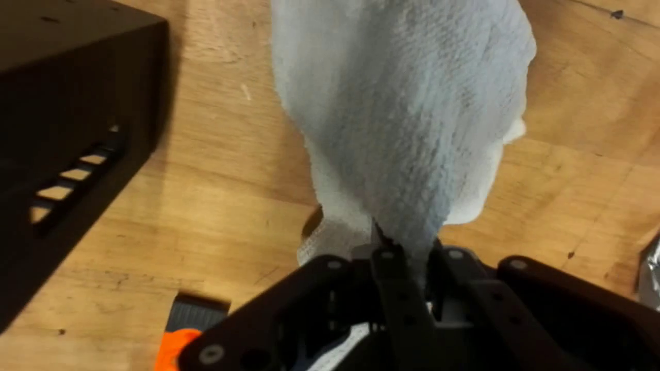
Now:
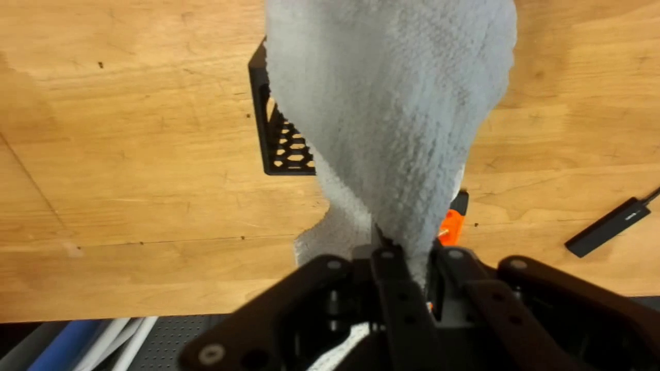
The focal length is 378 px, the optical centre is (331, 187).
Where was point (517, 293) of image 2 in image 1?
on the gripper
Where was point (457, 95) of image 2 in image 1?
moved
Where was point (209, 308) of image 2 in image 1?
out of view
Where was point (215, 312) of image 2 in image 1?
out of view
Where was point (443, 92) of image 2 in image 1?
moved
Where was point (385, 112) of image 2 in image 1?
moved
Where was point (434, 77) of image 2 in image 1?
moved
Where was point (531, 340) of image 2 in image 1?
on the gripper
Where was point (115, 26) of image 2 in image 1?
out of view
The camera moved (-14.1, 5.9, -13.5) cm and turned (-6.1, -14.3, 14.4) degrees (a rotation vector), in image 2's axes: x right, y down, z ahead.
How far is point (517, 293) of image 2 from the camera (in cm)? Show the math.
In image 1: it moves with the camera, so can't triangulate
Depth by eye ≈ 11.5 cm
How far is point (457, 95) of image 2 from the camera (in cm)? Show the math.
In image 1: it moved, so can't triangulate
Depth by eye ≈ 13.9 cm
